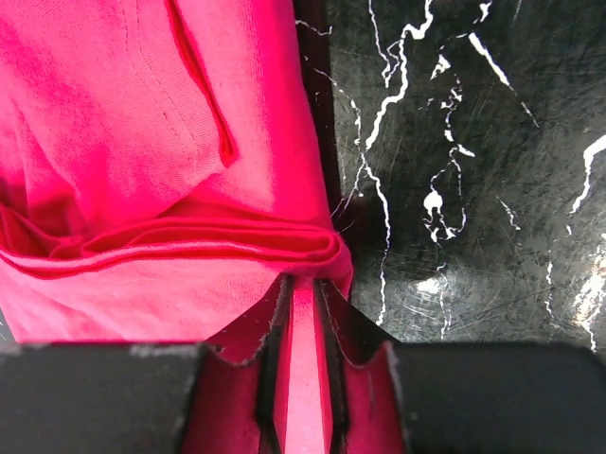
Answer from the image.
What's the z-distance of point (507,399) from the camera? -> Approximately 1.2in.
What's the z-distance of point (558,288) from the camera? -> Approximately 4.8in.
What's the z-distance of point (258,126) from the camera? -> Approximately 4.8in.
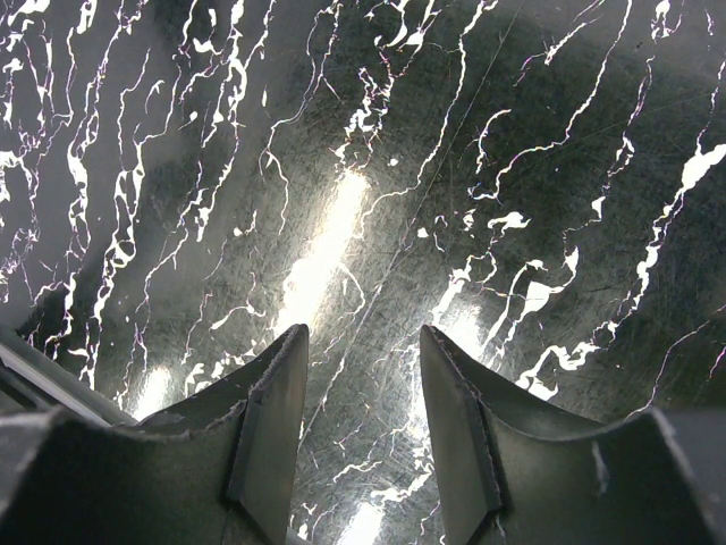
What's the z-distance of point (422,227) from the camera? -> Approximately 11.2in.
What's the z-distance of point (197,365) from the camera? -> Approximately 13.9in.
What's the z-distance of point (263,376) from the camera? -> Approximately 3.9in.
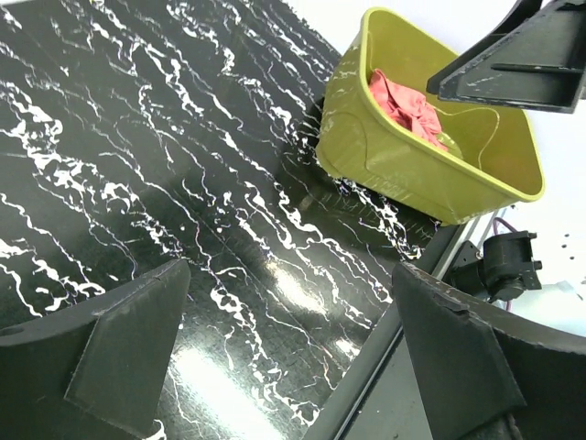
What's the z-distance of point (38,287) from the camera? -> Approximately 14.8in.
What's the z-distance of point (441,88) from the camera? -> Approximately 9.7in.
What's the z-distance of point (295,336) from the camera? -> Approximately 18.5in.
